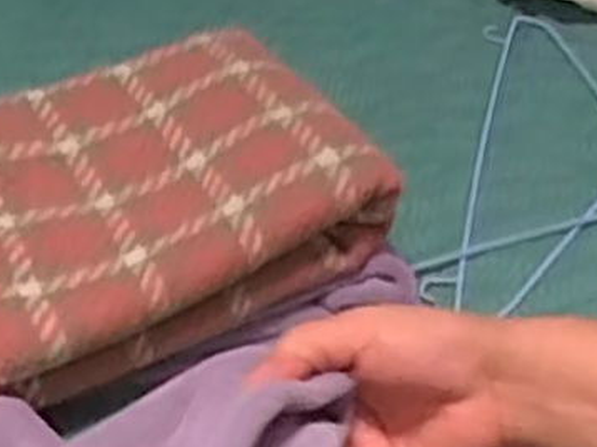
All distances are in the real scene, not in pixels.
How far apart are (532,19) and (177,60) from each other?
0.40m

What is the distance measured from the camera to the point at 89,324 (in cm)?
64.8

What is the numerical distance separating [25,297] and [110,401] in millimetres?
94

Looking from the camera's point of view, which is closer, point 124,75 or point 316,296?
point 316,296

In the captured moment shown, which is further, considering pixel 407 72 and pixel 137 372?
pixel 407 72

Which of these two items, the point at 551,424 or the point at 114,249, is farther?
the point at 114,249

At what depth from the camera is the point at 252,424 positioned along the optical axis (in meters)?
0.37

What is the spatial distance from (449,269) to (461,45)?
1.090ft

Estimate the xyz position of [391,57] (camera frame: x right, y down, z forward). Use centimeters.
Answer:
(9.2, -16.5, 104.9)

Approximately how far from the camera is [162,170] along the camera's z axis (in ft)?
2.48

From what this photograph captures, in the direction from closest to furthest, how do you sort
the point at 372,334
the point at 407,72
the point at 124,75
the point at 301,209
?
the point at 372,334 → the point at 301,209 → the point at 124,75 → the point at 407,72

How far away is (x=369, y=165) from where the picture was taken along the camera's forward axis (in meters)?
0.69

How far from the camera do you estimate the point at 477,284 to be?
2.498 ft

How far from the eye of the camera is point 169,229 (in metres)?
0.69

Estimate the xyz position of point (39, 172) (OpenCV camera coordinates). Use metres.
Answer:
(-0.182, -0.036, 0.751)

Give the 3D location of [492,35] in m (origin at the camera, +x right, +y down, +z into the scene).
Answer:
(0.189, -0.182, 1.026)

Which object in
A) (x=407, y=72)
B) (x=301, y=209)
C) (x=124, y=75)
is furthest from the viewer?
(x=407, y=72)

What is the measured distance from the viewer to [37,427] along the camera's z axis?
24.56 inches

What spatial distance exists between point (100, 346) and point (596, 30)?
618mm

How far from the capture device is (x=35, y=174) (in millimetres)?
748

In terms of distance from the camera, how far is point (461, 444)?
42.9 centimetres

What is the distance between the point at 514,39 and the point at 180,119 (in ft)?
1.29

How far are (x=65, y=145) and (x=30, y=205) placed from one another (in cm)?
6.0
